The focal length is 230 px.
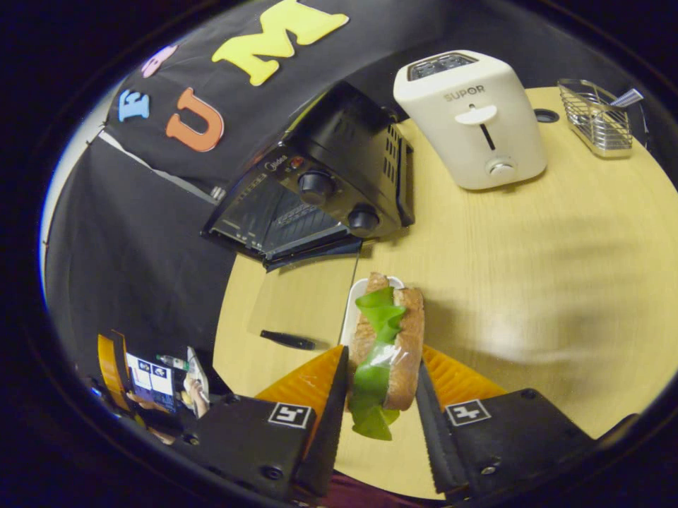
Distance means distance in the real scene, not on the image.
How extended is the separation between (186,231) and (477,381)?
1.222 meters

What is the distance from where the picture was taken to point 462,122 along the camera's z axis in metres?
0.153

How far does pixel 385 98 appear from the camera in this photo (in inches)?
16.68

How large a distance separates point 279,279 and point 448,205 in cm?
39.1

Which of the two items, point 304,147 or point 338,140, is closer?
point 304,147

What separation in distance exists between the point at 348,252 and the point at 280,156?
0.185 m

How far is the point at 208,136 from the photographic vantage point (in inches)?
25.11

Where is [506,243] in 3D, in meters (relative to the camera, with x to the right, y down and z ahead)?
(0.178, -0.014, 0.197)

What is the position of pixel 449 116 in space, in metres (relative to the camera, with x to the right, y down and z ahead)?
(0.095, -0.146, 0.154)

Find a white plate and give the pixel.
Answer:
(356, 300)

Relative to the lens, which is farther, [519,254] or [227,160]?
[227,160]

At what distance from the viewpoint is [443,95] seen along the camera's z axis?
0.136 metres

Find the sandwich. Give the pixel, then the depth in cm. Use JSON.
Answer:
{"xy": [386, 341], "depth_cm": 10.7}

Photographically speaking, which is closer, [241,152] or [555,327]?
[555,327]

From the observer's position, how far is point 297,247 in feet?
1.337

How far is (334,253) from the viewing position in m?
0.348

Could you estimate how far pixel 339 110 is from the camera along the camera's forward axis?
229 millimetres

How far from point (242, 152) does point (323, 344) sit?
778 millimetres

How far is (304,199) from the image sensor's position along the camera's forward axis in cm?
23.2
